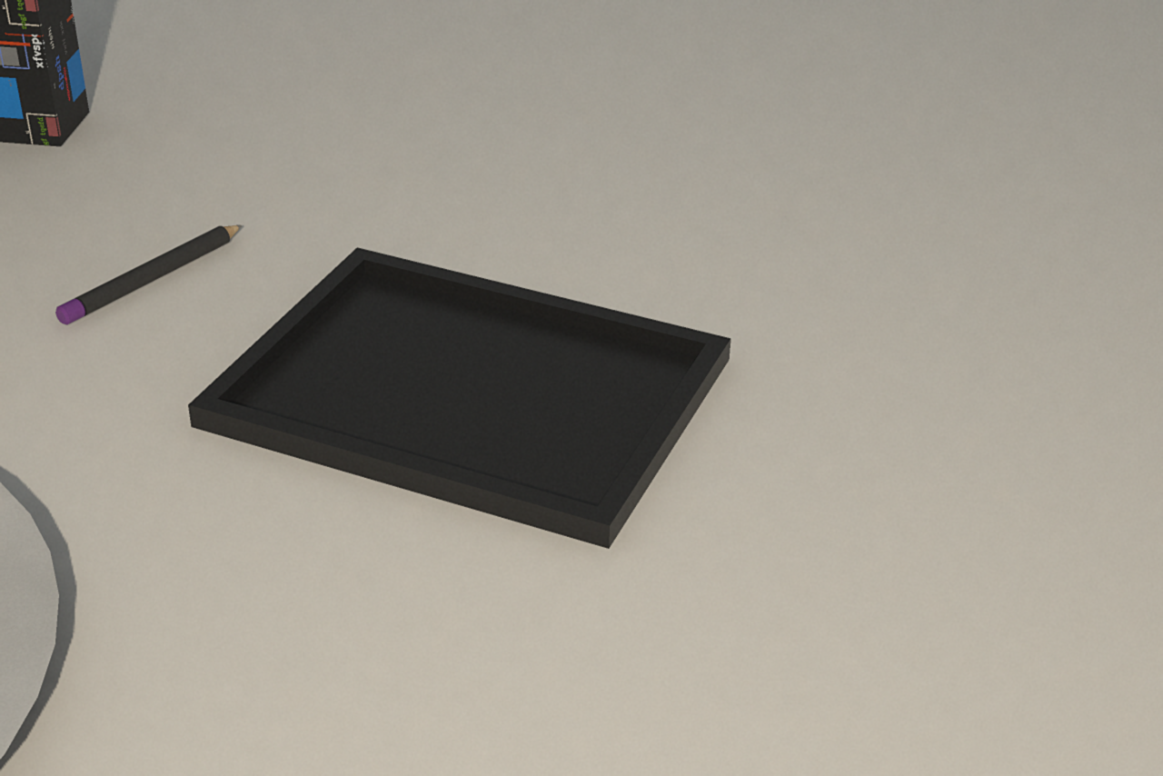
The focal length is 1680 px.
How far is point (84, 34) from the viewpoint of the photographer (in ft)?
2.97

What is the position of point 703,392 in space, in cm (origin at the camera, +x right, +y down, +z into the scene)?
(4.6, 0.2, 63.5)

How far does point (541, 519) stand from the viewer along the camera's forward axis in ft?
1.87

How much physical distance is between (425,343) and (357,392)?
0.04 meters

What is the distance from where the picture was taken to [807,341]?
0.67 metres

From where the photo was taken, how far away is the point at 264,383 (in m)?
0.64

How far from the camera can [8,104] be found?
2.579 feet

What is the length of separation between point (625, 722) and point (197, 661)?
13.4cm

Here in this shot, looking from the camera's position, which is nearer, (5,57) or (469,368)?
(469,368)

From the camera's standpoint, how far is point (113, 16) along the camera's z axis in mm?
925

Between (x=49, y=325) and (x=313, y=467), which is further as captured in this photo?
(x=49, y=325)

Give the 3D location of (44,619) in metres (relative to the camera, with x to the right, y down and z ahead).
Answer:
(-0.163, 0.070, 0.510)

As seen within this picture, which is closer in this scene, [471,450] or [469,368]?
[471,450]

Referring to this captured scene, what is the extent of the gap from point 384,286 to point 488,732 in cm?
25.1

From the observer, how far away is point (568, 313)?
67.0 cm

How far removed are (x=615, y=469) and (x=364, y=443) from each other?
0.293 feet

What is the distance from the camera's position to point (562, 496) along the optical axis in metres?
0.58
